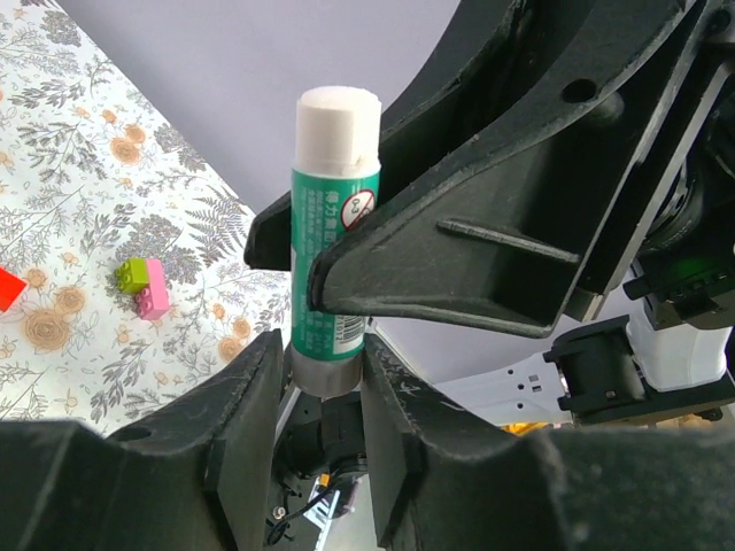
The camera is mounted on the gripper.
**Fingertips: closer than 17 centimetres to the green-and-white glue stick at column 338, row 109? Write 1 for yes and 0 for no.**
1

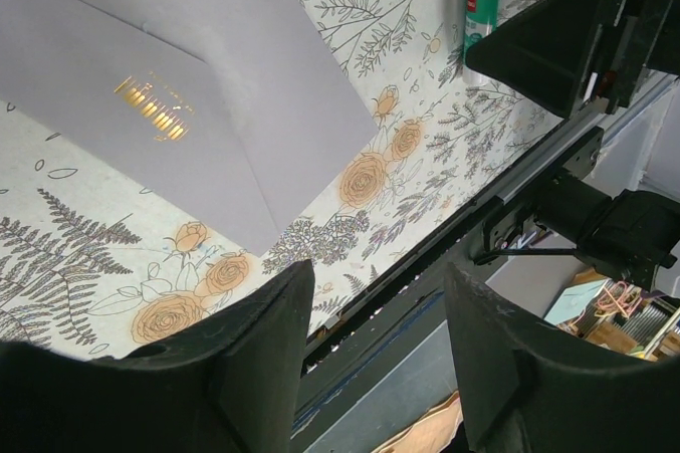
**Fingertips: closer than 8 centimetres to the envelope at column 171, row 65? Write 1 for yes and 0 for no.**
0

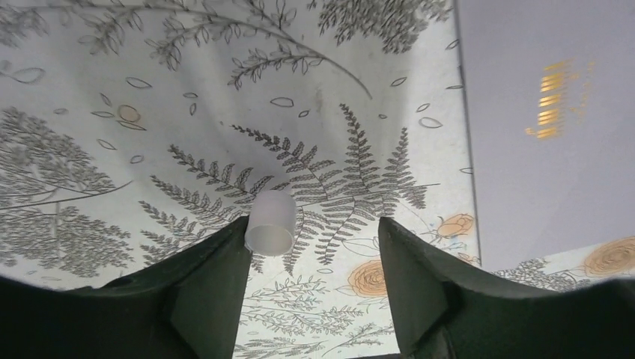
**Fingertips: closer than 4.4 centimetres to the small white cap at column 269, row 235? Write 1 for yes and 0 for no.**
1

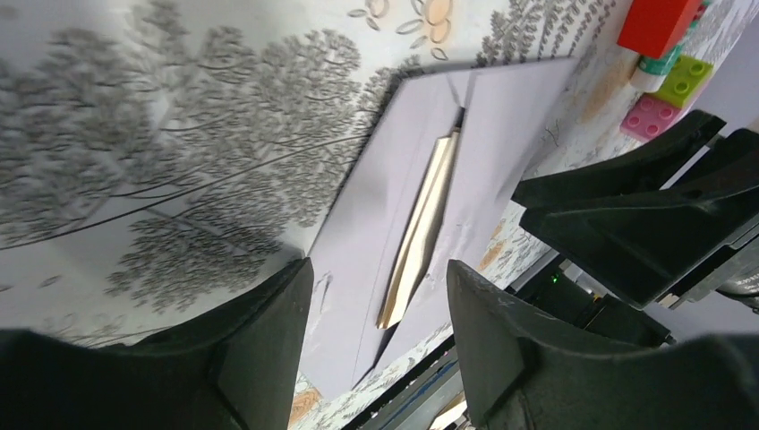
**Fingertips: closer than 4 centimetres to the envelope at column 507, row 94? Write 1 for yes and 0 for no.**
0

